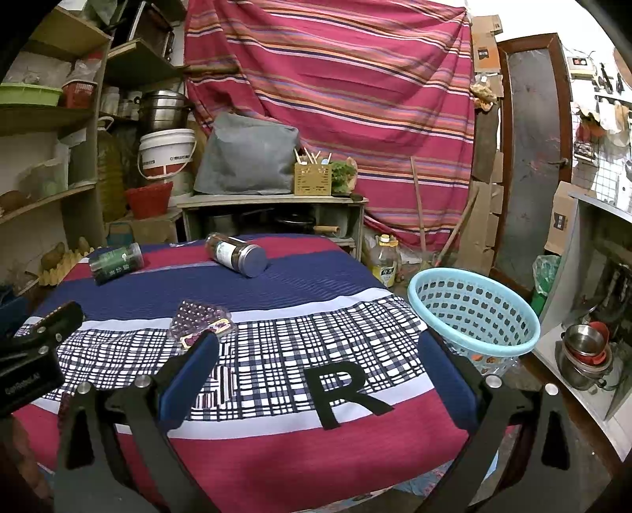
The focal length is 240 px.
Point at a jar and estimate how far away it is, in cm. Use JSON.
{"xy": [244, 257], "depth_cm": 39.9}
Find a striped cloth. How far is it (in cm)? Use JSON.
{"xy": [371, 81], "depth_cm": 107.0}
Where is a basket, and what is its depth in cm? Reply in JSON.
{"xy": [148, 202], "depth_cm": 76.0}
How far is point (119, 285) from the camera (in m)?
0.36
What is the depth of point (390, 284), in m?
1.30
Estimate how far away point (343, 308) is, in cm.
33.7
